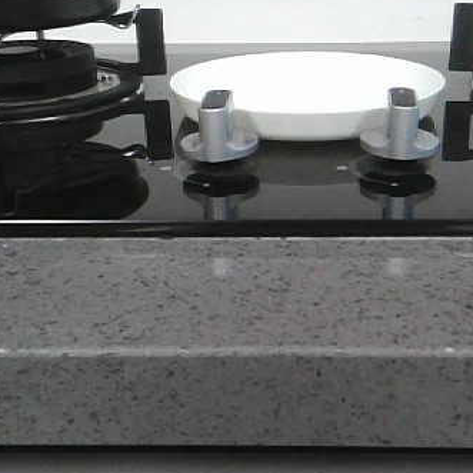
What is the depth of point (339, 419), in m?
0.241
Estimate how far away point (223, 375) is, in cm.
23.4
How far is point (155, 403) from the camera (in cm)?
23.9
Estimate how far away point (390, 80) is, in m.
0.523
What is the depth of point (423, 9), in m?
0.771
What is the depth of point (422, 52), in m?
0.783
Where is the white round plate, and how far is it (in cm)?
(269, 85), 55.6 cm
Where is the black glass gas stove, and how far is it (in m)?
(107, 137), 0.835 m
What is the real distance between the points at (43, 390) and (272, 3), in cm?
61.9
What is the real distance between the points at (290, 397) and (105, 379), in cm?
6.3
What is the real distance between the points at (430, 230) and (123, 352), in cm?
14.5
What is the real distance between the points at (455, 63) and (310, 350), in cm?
36.1
